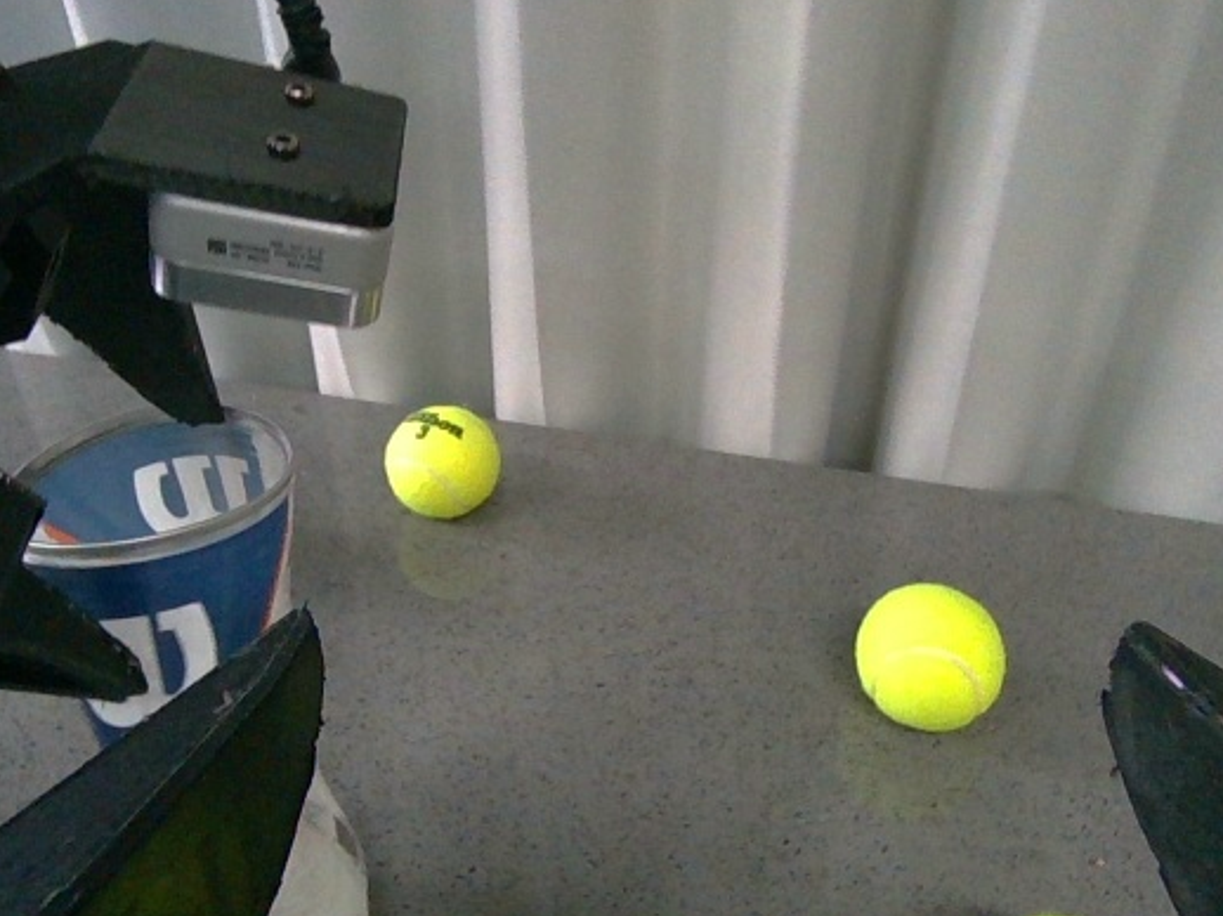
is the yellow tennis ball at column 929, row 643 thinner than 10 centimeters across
Yes.
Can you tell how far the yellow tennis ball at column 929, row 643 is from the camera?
42.2 centimeters.
